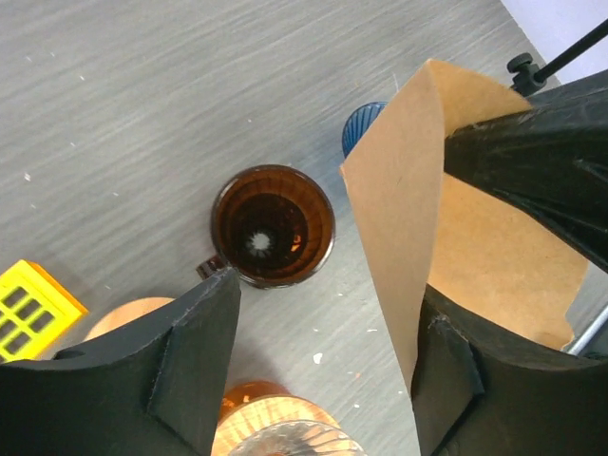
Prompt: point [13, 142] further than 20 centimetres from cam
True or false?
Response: true

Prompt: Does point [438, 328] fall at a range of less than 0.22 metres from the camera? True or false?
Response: true

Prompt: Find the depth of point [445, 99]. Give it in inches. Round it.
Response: roughly 4 inches

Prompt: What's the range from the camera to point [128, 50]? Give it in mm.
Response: roughly 435 millimetres

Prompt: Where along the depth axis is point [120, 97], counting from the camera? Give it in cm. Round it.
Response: roughly 42 centimetres

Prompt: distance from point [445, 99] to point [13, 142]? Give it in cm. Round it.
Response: roughly 42 centimetres

